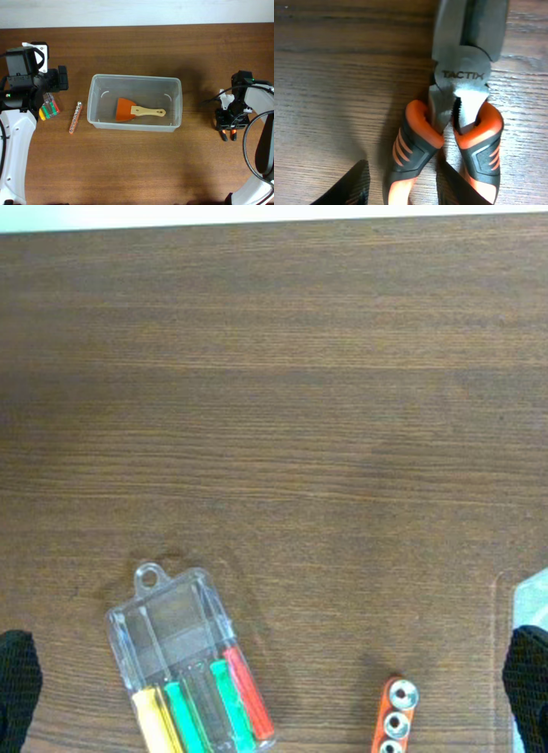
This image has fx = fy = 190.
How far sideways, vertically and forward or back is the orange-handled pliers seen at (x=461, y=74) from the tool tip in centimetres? 1.8 right, 5.6 up, 1.8 back
